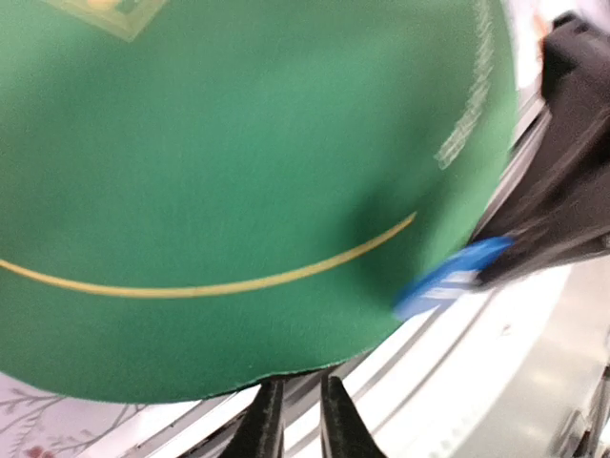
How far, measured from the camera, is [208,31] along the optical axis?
105 mm

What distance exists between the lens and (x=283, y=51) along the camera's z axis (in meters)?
0.12

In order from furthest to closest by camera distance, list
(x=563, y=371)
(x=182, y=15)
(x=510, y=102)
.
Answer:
1. (x=563, y=371)
2. (x=510, y=102)
3. (x=182, y=15)

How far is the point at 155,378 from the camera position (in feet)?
0.32

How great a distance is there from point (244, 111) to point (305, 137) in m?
0.03

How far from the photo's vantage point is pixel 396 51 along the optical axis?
142 mm

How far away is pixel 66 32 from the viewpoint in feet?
0.27

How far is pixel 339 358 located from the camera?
0.426ft

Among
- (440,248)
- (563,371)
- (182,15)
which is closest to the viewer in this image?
(182,15)

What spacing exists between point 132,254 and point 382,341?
0.11 m

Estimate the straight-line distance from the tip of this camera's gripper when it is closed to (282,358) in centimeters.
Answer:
2.6

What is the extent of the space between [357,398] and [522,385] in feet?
0.59

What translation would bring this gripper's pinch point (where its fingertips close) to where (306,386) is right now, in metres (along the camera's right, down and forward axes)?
(0.002, 0.020, 0.039)

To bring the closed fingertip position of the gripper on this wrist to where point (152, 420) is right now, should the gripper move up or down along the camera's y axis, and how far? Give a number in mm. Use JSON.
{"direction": "down", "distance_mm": 23}

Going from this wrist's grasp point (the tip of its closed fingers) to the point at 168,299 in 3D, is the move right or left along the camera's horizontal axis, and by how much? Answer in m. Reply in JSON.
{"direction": "left", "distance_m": 0.045}

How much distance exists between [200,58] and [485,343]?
0.711ft

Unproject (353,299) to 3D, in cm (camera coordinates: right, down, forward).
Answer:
(2.1, 3.1, 13.1)

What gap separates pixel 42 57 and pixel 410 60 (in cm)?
16.4

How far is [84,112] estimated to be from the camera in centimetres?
8.8

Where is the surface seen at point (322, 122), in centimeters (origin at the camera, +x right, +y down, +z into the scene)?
(0.8, -4.1, 12.5)

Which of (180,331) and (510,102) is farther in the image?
(510,102)

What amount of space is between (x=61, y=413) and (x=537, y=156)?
0.19m

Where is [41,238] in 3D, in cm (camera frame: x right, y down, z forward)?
(-8.5, 0.4, 8.3)

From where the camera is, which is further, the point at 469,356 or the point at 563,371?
the point at 563,371

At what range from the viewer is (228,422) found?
0.12 metres

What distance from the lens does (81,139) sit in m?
0.09

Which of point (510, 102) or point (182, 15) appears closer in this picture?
point (182, 15)
